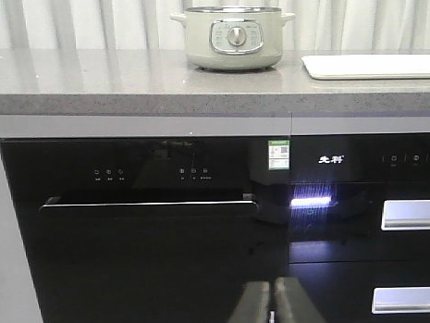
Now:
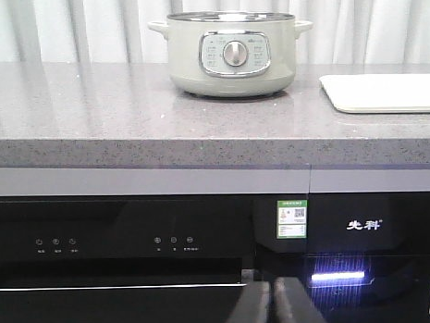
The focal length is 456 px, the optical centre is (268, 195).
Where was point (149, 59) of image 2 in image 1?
[165, 47]
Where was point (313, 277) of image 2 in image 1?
[293, 200]
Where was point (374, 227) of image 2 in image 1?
[338, 161]
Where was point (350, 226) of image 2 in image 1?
[320, 160]
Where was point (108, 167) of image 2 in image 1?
[148, 115]
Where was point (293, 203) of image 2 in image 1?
[279, 142]
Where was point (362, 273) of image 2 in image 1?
[329, 197]
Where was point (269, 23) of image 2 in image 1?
[262, 14]
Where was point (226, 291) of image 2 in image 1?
[231, 211]
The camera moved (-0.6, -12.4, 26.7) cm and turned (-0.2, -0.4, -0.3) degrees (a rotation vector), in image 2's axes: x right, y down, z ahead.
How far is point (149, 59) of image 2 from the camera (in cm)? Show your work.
Match in image 1: (165, 47)
Lens distortion: small
Corrected for the turn = (165, 47) rotated by (0.2, 0.4, 0.3) degrees = (169, 45)
Disparity in x = 169 − 149 = 20 px
Pixels from centre = 169 − 268 = -99 px
Depth = (focal length × move right − pixels from centre × move ahead) / disparity = (456 × (-0.6) − (-99) × 26.7) / 20 = (-273.6 − (-2643.3)) / 20 = 2369.7 / 20 = 118.5 cm
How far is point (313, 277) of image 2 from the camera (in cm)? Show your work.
Match in image 1: (293, 200)
Lens distortion: small
Corrected for the turn = (293, 200) rotated by (0.2, 0.4, 0.3) degrees = (296, 199)
Disparity in y = 199 − 277 = -78 px
Pixels from centre = 199 − 195 = 4 px
Depth = (focal length × move down − pixels from centre × move ahead) / disparity = (456 × (-12.4) − 4 × 26.7) / (-78) = (-5654.4 − 106.8) / (-78) = -5761.2 / (-78) = 73.9 cm
